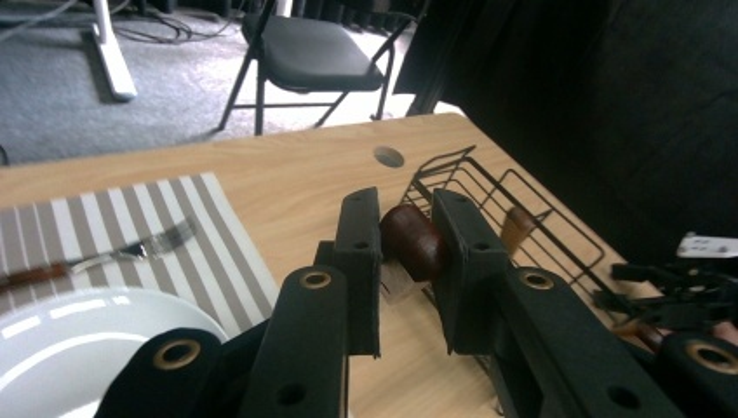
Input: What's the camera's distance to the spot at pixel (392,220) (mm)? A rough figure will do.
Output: 94 millimeters, roughly.
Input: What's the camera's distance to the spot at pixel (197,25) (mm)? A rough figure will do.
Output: 1859 millimeters, roughly.
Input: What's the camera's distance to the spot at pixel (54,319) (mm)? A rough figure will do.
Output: 269 millimeters, roughly.
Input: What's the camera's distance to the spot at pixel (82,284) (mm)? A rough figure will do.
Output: 310 millimeters, roughly.
